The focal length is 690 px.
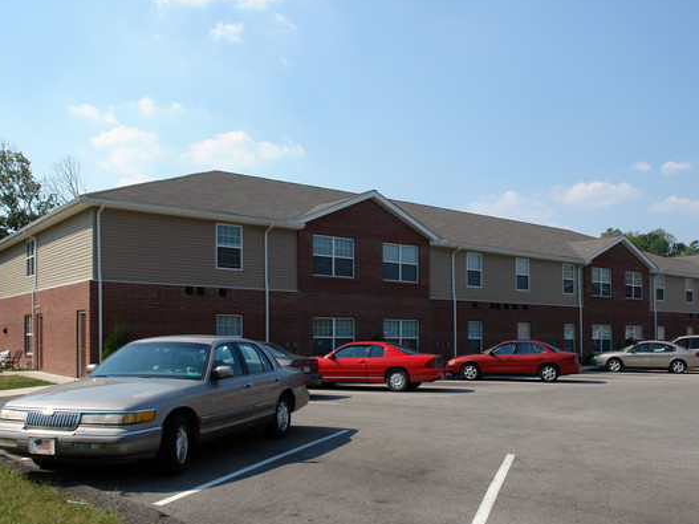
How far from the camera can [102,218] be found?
2032 cm

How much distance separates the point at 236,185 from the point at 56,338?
28.2 ft

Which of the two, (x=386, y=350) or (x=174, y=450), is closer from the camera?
(x=174, y=450)

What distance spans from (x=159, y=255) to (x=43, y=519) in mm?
16048

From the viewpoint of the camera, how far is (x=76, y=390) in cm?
789

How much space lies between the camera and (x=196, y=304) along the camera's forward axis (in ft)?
72.4

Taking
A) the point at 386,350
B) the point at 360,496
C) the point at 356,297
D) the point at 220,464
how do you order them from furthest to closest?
the point at 356,297 > the point at 386,350 > the point at 220,464 > the point at 360,496

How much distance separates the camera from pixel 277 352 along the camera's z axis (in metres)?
17.5

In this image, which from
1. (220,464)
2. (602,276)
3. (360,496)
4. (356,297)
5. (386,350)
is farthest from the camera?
(602,276)

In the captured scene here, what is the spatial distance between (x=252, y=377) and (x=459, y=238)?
76.4 ft

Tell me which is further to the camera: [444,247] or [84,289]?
[444,247]

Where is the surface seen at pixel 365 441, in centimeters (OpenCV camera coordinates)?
(23, 261, 1014)

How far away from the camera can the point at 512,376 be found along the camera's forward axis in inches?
976

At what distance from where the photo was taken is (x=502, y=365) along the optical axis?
80.2 feet

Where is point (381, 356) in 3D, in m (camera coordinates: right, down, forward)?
(0.90, 2.65, 19.54)

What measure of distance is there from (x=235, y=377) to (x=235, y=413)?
19.3 inches

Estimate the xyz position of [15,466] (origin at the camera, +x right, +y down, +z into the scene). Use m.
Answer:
(-3.85, 2.35, 8.05)

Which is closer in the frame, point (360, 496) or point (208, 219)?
point (360, 496)

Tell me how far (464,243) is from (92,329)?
56.0 ft

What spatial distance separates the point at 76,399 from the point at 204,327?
14923 mm

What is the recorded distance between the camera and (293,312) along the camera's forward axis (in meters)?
24.6

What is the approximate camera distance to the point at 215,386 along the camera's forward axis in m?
8.65

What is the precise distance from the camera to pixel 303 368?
16813mm
